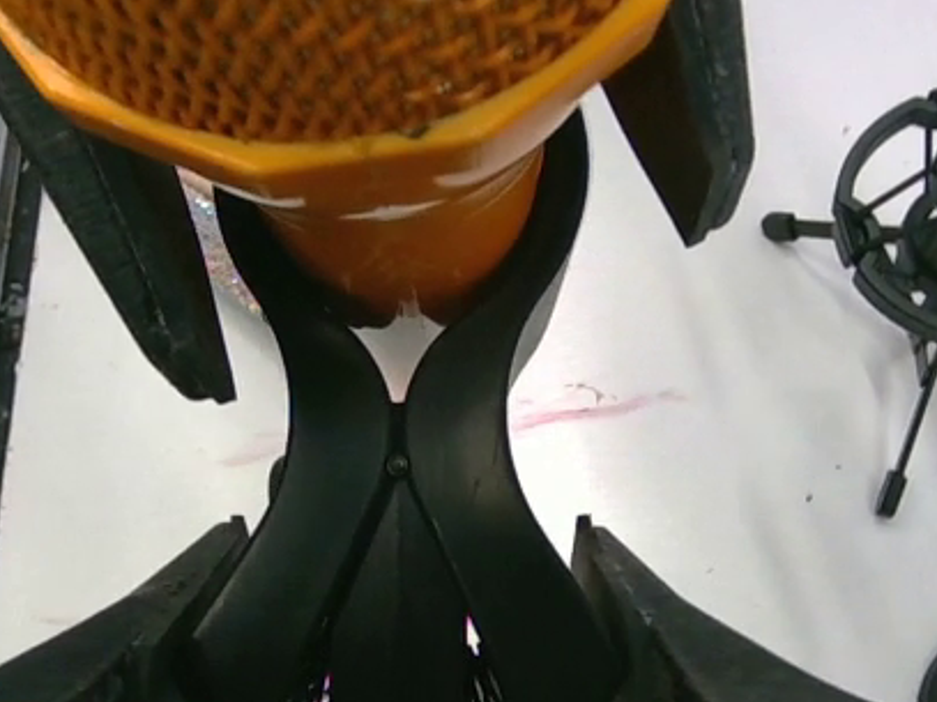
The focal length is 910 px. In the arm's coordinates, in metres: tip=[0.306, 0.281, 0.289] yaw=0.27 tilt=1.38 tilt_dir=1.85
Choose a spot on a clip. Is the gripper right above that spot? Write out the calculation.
Clip: pixel (399, 447)
Spot straight below the gripper: (413, 547)
Offset right in the image ≈ 0.003 m
Offset up in the image ≈ -0.006 m (measured parallel to the ground, though from here the point appears above the landing spot)
Image right, in the arm's axes = (cos(yaw), sin(yaw)) = (cos(0.27), sin(0.27)) = (0.964, 0.267)
Image up, in the arm's axes = (-sin(yaw), cos(yaw)) = (-0.267, 0.964)
Move = offset right × image right + offset up × image up = 0.003 × (0.964, 0.267) + (-0.006) × (-0.267, 0.964) = (0.004, -0.005) m
Goal = tip + move = (0.306, 0.281) + (0.004, -0.005) = (0.310, 0.276) m
Distance to move = √(0.004² + (-0.005)²) = 0.006 m
Lined up (within 0.02 m)? 0.006 < 0.02, so yes
